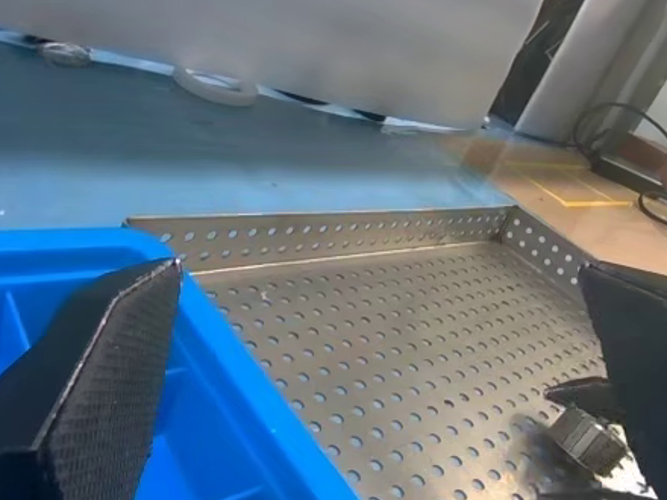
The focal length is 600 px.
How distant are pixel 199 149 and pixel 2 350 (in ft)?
0.995

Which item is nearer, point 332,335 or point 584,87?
point 332,335

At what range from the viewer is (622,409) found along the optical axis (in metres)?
0.094

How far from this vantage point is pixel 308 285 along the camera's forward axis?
0.388m

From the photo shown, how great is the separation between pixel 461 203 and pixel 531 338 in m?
0.224

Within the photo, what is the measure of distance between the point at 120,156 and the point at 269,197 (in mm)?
116

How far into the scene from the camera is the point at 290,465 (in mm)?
193

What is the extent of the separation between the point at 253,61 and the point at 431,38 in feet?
0.801

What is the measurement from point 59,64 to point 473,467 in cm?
49.3

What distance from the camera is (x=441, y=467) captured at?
293 mm

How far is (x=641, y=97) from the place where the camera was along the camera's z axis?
1086 mm

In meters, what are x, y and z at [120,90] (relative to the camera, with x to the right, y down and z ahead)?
(-0.200, -0.150, 0.545)

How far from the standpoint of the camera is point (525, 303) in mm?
491

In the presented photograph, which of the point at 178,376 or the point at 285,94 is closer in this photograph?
the point at 178,376

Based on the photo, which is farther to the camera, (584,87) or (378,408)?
(584,87)

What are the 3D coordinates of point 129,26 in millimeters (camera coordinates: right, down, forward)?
(-202, -222, 571)

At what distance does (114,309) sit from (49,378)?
0.014 metres

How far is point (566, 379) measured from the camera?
40.7 centimetres

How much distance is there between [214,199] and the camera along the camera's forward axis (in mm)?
433

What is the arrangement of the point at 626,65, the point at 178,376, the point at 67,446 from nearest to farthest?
the point at 67,446 < the point at 178,376 < the point at 626,65

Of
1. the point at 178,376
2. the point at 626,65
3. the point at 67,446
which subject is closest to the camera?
the point at 67,446

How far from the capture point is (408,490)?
0.271 metres

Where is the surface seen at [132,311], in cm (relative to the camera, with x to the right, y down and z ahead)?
(-2.9, 0.9, 8.5)
